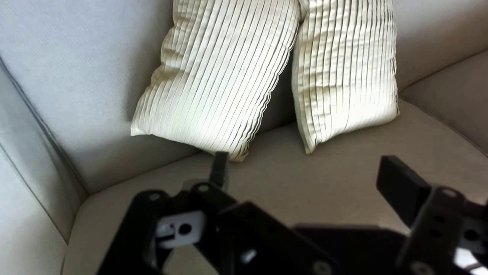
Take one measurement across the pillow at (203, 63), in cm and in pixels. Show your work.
Physical size ≈ 24.4 cm
Opposite edges: (161, 48), (272, 89)
Size in pixels = √((272 - 161)² + (89 - 48)²) = 118 px
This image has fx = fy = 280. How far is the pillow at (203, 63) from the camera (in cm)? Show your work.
Distance from the camera = focal length · physical size / size in pixels = 280 · 24.4 / 118 = 57.9 cm
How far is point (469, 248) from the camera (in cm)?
11.3
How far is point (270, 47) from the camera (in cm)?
55.6
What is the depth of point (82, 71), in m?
0.609
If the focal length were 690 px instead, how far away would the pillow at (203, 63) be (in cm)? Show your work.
Distance from the camera = focal length · physical size / size in pixels = 690 · 24.4 / 118 = 142.7 cm
